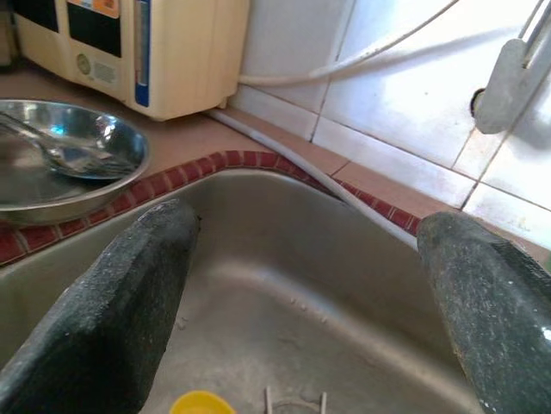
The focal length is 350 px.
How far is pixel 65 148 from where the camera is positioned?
27.2 cm

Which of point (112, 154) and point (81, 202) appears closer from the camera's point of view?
point (81, 202)

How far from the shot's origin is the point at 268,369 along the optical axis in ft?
1.109

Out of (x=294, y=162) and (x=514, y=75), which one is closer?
(x=514, y=75)

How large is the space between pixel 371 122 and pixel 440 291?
0.339m

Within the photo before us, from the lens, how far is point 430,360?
1.153 ft

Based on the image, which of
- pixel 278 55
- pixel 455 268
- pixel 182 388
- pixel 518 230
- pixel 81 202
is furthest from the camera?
pixel 278 55

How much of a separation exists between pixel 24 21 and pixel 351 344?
0.502 meters

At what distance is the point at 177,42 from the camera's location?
310mm

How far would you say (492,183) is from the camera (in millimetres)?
356

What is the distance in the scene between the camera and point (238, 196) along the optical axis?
14.61 inches

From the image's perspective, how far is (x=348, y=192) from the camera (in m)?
0.345

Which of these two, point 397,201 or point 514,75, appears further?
point 397,201

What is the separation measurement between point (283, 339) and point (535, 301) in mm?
339

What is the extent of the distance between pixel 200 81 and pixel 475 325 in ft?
1.142

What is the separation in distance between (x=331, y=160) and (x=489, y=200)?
0.177 m

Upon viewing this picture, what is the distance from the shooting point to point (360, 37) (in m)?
0.370

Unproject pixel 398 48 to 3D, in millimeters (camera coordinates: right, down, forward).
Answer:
(129, -158, 352)

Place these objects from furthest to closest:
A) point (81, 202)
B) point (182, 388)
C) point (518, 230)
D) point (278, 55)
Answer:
point (278, 55)
point (518, 230)
point (182, 388)
point (81, 202)

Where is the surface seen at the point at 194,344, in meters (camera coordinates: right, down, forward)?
(-0.080, 0.143, 0.337)

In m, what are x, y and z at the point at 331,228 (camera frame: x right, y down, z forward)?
(0.060, 0.028, 0.359)

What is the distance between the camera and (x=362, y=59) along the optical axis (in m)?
0.359

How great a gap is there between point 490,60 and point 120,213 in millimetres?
358
